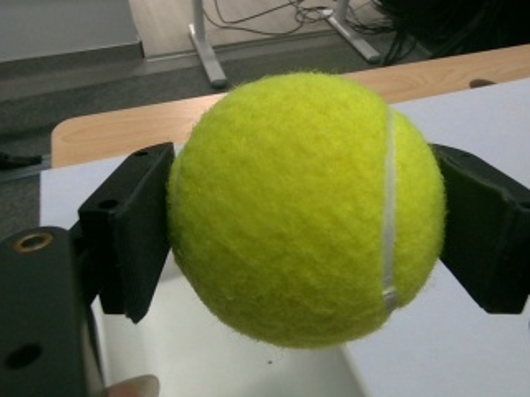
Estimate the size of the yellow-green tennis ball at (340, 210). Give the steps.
Physical size ≈ 6.6 cm
Opposite edges: (169, 210), (444, 210)
Apparent size = 444 − 169 = 275 px
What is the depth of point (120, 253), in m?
0.076
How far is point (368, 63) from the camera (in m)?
1.785
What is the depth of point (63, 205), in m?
0.303
